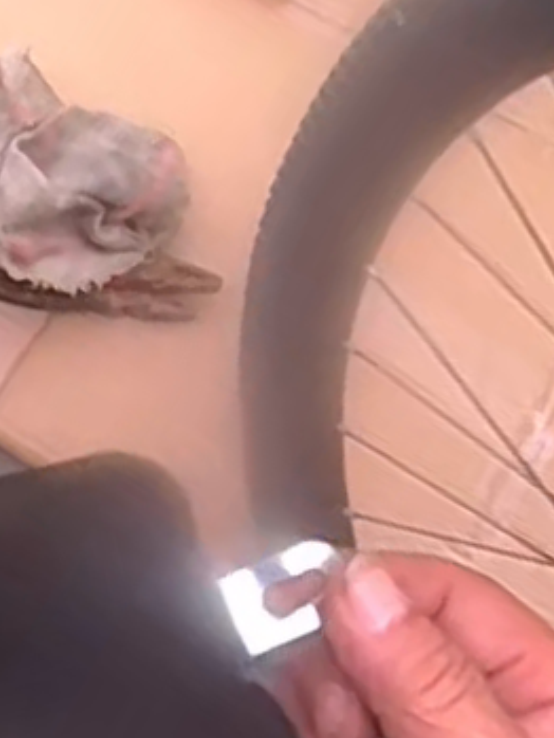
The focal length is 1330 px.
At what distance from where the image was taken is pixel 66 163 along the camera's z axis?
0.778 m

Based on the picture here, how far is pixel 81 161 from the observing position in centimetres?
78.6

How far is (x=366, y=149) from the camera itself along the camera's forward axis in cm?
57.3

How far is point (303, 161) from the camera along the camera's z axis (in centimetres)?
61.3

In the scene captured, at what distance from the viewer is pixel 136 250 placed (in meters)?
0.818

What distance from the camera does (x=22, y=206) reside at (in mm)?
756

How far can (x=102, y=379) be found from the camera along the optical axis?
85.3 centimetres

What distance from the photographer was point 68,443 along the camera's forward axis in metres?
0.845

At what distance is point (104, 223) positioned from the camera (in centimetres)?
79.8
